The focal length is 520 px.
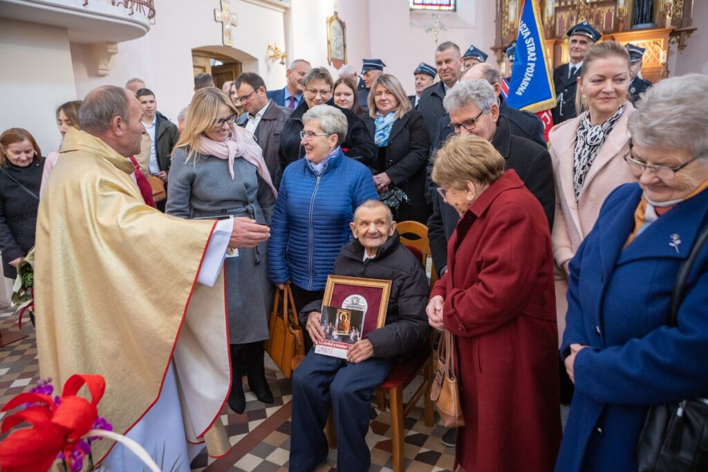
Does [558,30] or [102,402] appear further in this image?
[558,30]

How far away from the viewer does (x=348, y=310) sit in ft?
8.72

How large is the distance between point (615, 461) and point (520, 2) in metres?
14.1

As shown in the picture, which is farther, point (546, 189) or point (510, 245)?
point (546, 189)

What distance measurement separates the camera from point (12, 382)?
156 inches

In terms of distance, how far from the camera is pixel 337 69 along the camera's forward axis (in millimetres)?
12883

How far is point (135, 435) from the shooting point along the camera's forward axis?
7.34ft

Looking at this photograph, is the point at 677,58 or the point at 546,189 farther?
the point at 677,58

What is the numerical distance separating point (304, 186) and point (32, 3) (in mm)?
3662

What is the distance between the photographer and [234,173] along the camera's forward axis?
3062 mm

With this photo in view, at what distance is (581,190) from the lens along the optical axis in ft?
7.64

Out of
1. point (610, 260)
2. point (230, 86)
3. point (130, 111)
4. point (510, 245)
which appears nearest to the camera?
point (610, 260)

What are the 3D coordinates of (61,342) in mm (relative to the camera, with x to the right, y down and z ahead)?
(-1161, 423, 2064)

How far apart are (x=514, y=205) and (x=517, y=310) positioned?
40 centimetres

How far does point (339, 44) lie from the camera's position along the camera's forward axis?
12.9 metres

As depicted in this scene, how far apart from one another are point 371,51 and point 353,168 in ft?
42.5

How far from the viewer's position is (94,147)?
2227 mm

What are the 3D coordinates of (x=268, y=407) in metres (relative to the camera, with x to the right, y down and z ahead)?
(-0.55, 1.10, 3.35)

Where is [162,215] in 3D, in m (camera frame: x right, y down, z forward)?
(-0.78, -0.08, 2.12)

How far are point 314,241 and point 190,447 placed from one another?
128 centimetres

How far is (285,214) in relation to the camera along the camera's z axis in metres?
3.19

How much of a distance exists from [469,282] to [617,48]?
4.09ft

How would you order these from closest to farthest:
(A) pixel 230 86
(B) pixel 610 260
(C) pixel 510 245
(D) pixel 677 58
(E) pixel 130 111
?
(B) pixel 610 260
(C) pixel 510 245
(E) pixel 130 111
(A) pixel 230 86
(D) pixel 677 58
